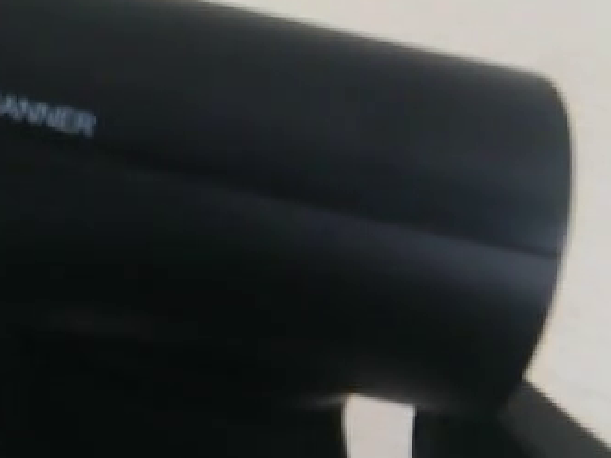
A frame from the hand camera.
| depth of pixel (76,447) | 10 centimeters |
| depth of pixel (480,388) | 9 centimeters |
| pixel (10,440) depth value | 10 centimeters |
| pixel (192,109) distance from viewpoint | 8 centimeters |
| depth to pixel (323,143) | 8 centimeters |
